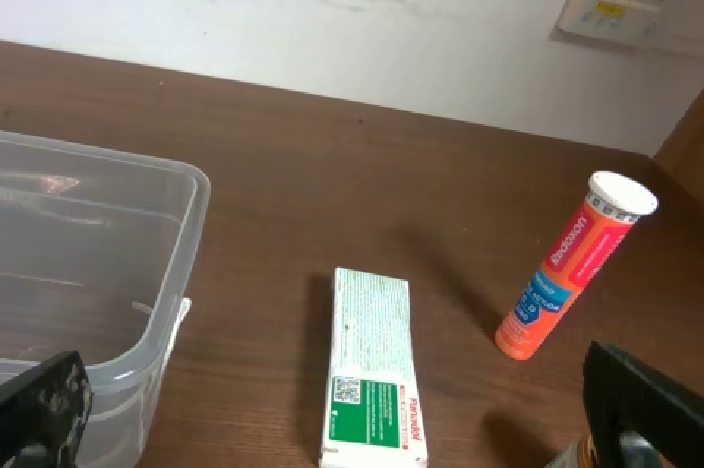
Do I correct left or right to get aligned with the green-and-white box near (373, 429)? Right, that's it.
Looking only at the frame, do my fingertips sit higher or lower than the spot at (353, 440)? The fingertips are higher in the frame.
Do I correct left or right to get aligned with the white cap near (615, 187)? Right, that's it.
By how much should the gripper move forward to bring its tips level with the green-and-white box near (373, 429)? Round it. Around 9 centimeters forward.
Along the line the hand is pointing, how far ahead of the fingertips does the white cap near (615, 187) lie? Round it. That'd be 16 centimeters.
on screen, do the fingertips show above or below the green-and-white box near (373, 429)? In the image, the fingertips are above the green-and-white box near (373, 429).
